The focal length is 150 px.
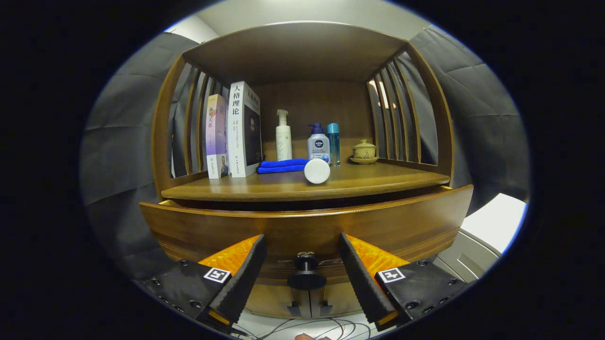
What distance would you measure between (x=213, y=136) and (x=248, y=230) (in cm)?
27.0

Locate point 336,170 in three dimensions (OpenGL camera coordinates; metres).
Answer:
(0.065, 0.015, -0.334)

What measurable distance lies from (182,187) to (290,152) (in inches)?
11.52

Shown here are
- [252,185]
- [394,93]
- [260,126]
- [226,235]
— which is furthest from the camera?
[260,126]

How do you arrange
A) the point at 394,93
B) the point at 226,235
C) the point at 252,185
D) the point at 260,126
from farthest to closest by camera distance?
the point at 260,126 > the point at 394,93 > the point at 252,185 > the point at 226,235

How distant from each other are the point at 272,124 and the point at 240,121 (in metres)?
0.20

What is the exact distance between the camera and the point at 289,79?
43.7 cm

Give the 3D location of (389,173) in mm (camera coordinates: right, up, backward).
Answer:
(153, 6, -259)

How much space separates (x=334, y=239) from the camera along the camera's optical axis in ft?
0.47

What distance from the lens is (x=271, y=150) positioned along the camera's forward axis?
48.7cm

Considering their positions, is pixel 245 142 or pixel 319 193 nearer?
pixel 319 193

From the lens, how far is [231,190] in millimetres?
193

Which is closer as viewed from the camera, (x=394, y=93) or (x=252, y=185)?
(x=252, y=185)

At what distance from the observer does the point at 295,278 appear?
10.7cm

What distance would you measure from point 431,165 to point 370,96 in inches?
14.28

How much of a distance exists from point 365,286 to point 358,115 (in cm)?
52.7

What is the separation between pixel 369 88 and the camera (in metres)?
0.43

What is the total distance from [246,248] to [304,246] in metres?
0.06

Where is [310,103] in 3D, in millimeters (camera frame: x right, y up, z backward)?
(13, 281, -466)

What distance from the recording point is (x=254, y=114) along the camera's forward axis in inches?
15.18

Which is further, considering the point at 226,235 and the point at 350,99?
the point at 350,99

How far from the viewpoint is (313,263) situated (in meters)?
0.13

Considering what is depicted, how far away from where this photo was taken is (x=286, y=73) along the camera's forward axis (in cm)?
39.8
